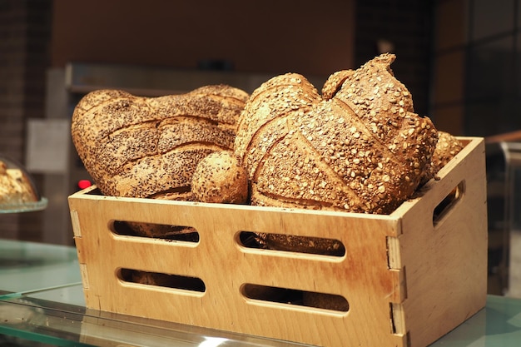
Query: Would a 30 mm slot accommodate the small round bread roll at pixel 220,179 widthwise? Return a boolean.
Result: False
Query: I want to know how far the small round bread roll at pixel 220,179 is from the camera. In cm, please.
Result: 118.6 cm
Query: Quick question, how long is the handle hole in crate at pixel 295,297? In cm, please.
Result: 12.7 cm
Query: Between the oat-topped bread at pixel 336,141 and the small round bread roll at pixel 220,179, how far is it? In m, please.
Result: 0.150 m
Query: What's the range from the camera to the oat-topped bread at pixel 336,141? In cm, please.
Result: 112.3 cm
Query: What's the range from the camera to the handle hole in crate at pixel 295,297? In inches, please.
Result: 47.9 in
